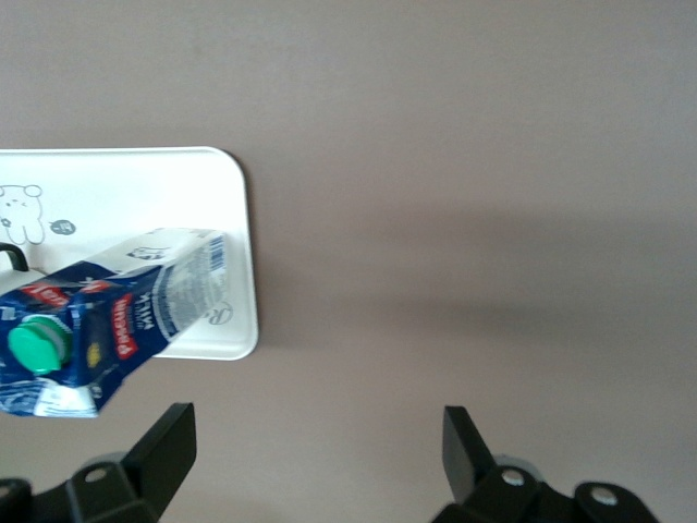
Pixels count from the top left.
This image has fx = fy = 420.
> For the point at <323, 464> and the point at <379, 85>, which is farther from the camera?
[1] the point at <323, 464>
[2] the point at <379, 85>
[1]
